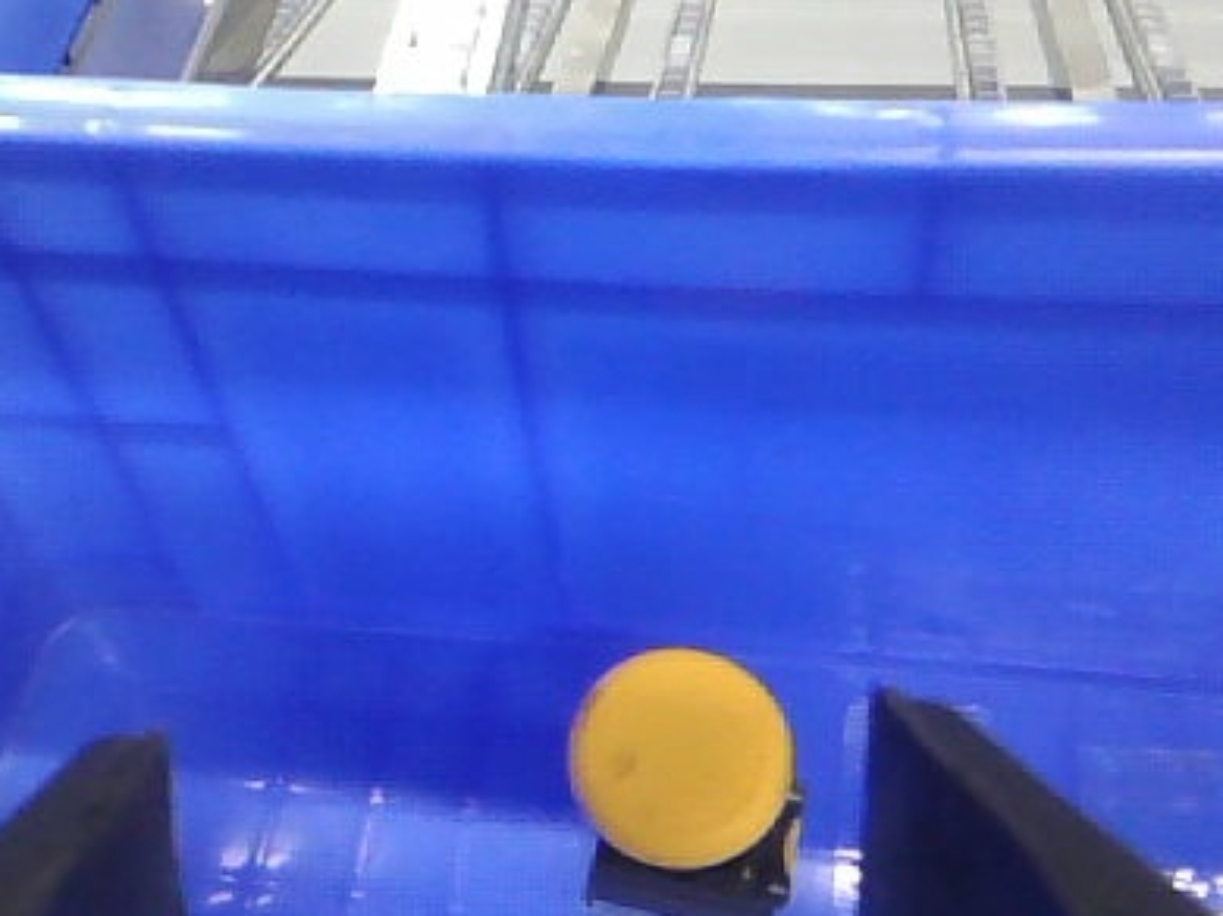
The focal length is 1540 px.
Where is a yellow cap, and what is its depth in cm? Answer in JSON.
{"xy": [678, 757], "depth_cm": 26.6}
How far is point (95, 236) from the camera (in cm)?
27.5
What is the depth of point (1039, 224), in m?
0.238
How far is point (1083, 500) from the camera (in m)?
0.291
